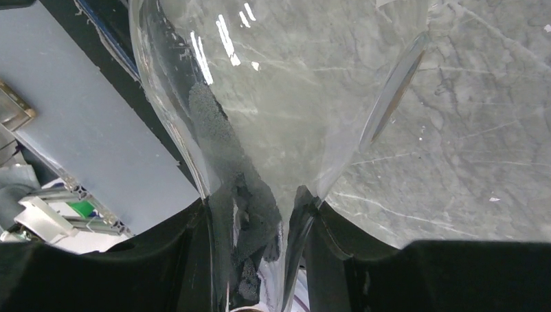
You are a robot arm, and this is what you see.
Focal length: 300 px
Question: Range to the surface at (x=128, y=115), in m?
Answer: ~0.37 meters

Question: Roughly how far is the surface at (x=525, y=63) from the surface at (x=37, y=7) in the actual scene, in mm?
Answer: ~427 millimeters

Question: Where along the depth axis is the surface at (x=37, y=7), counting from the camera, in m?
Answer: ~0.31 meters

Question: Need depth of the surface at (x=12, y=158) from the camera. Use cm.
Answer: ~87 centimeters

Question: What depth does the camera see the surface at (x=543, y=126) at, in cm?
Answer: ~18 centimeters

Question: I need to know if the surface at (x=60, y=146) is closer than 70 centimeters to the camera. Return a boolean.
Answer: True

